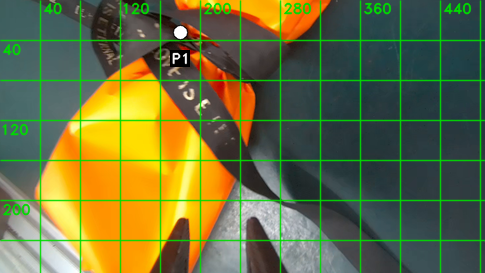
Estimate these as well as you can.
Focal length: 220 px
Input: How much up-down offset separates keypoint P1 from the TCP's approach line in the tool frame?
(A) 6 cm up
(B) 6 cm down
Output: A
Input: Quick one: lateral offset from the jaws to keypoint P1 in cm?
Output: 2 cm left
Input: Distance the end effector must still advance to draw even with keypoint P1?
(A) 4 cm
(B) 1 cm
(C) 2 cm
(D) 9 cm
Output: D
